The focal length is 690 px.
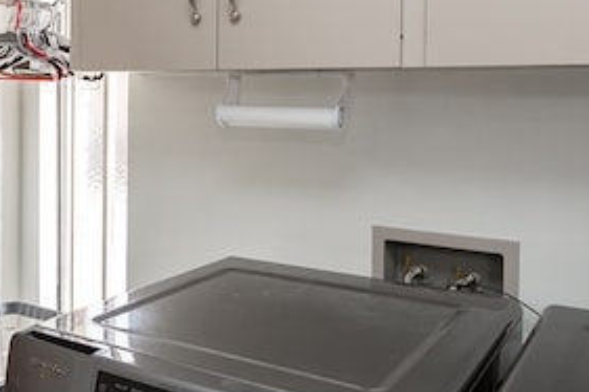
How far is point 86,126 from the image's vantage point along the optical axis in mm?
2299

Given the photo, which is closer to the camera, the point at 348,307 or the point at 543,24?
the point at 543,24

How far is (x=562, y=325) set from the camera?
1.18 metres

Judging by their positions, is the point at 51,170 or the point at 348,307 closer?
the point at 348,307

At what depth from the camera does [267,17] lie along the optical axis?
48.4 inches

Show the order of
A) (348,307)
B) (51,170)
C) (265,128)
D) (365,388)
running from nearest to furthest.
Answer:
(365,388)
(348,307)
(265,128)
(51,170)

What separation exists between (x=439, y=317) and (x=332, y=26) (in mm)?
512

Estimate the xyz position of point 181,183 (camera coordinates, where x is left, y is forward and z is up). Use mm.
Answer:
(294, 1744, 34)

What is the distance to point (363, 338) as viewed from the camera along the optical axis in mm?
1066

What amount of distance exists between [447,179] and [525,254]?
0.65ft

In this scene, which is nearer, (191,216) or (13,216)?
(191,216)

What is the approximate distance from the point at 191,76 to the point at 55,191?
3.00 feet

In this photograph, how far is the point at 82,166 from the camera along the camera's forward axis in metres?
2.32

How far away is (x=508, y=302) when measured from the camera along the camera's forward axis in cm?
128

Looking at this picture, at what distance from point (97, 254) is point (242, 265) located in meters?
1.00

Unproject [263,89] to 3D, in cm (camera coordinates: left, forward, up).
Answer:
(8, 160, 25)

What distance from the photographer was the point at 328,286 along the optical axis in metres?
1.37

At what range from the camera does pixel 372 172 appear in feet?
4.95

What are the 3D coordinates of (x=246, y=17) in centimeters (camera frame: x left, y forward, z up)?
(9, 125, 33)

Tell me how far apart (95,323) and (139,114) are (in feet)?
2.74

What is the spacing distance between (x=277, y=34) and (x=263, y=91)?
1.24ft

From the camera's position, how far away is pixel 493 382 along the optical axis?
1065 mm

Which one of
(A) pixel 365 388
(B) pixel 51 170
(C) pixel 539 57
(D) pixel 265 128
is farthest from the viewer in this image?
(B) pixel 51 170
